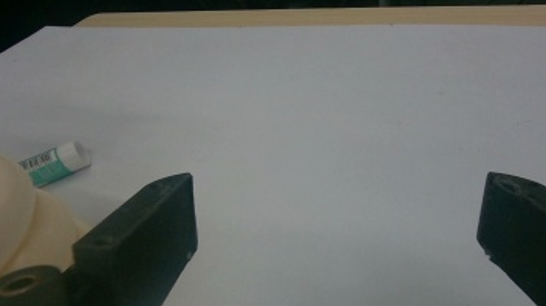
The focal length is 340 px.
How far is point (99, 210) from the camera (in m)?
0.27
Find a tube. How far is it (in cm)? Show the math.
Location: (53, 164)
Endpoints: (49, 149), (61, 177)
Apparent size = sqrt((61 - 49)**2 + (177 - 149)**2) = 30 px
True size ~ 2.6 cm
Depth = focal length * true size / apparent size = 340 * 2.6 / 30 = 29.5 cm
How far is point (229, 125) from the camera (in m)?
0.31
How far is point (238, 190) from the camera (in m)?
0.26
